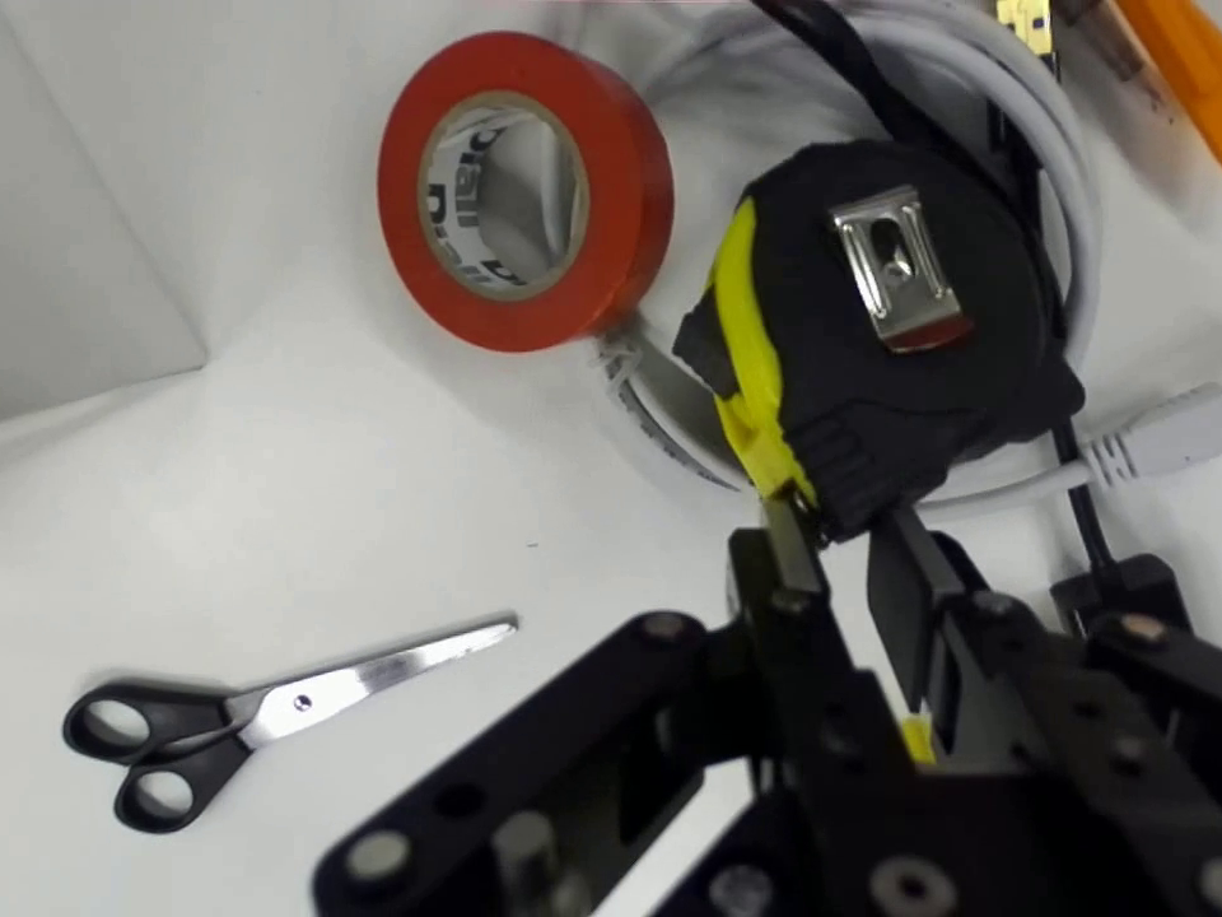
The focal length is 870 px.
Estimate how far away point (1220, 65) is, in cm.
18.1
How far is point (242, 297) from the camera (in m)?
0.228
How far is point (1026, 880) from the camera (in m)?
0.075
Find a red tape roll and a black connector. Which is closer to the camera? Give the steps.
Red tape roll: at (630, 215), depth ≈ 17.9 cm
Black connector: at (1120, 596), depth ≈ 21.6 cm
Compare the depths: 17.9 < 21.6
Answer: red tape roll
